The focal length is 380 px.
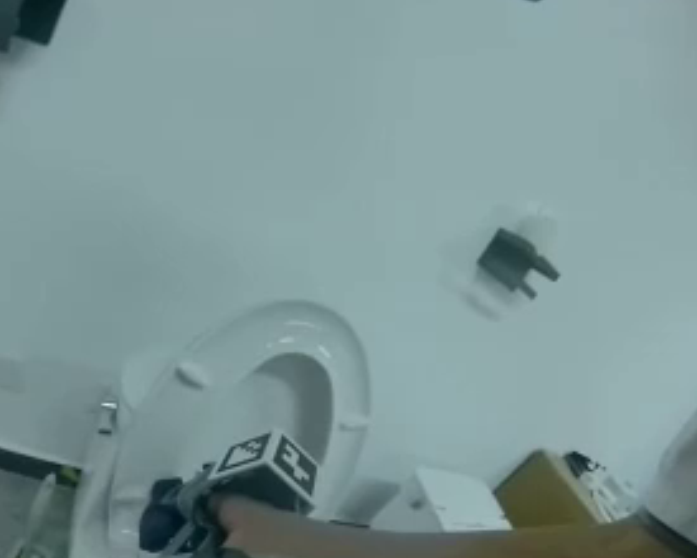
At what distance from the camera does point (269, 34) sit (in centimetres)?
61.8

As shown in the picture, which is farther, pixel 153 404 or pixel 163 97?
pixel 163 97

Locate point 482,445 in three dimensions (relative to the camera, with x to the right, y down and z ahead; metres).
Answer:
(0.492, 0.546, 1.303)

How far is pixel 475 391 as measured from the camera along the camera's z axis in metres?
1.157

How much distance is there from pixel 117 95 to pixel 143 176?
0.144 m

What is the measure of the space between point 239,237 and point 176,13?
1.321 feet

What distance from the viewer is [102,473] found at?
40.6 cm

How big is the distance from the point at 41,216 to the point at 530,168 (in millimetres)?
1034

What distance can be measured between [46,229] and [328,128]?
54.3 centimetres

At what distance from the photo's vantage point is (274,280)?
2.545 feet

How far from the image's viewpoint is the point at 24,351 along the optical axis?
0.591m

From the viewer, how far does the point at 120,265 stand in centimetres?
63.3

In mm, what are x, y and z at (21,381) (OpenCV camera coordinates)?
(-694, 201, 604)

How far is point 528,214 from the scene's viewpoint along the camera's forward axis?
97.7 cm

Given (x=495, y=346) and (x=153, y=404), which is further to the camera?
(x=495, y=346)

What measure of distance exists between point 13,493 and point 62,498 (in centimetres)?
13.3

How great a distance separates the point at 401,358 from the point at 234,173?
23.73 inches

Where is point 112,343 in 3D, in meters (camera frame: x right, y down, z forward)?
(-0.473, 0.120, 0.673)

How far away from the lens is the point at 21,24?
0.422 meters

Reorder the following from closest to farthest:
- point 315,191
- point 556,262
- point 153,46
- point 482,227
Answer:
point 153,46
point 315,191
point 482,227
point 556,262

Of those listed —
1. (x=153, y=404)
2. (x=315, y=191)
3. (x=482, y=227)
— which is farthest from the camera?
(x=482, y=227)

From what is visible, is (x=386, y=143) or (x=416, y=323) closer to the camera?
(x=386, y=143)

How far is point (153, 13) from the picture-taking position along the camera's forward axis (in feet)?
1.734
